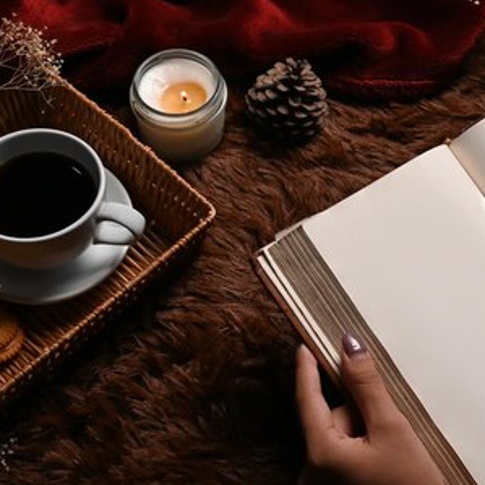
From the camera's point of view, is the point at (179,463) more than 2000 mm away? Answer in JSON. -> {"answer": false}
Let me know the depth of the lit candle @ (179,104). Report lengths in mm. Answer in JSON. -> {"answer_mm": 1042}
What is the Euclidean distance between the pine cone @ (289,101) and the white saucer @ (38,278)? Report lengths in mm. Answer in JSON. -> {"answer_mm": 212}
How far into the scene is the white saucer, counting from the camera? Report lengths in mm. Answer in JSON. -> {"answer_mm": 980}
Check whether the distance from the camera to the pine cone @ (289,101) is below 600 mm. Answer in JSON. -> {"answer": false}
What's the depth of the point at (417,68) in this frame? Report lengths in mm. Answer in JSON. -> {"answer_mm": 1089}
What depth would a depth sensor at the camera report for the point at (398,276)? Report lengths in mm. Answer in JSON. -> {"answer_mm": 991}
